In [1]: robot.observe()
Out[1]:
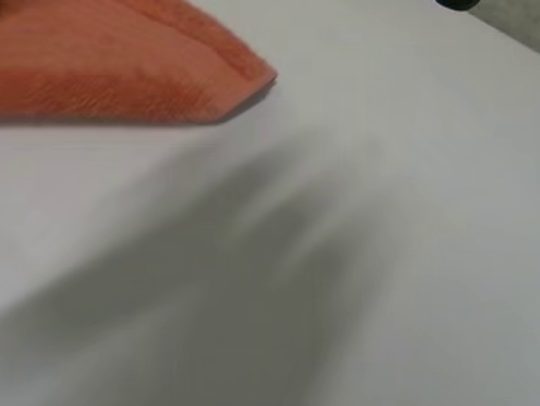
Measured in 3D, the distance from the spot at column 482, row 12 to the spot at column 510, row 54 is 6.7 centimeters.
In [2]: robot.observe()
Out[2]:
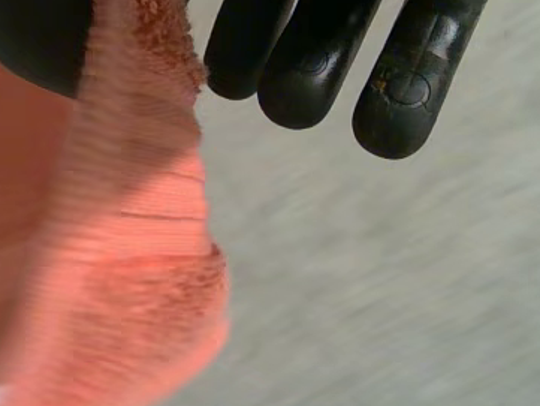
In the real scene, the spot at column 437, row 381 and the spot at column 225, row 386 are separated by 22.1 centimeters, point to point.
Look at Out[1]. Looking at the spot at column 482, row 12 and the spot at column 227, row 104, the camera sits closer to the spot at column 227, row 104.
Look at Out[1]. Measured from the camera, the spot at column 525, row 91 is 50.6 centimeters away.
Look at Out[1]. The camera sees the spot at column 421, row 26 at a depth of 52.3 centimeters.
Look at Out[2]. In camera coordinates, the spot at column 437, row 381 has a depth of 65.0 centimeters.
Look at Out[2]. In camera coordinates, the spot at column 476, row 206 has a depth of 62.2 centimeters.
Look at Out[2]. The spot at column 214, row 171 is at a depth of 60.7 centimeters.
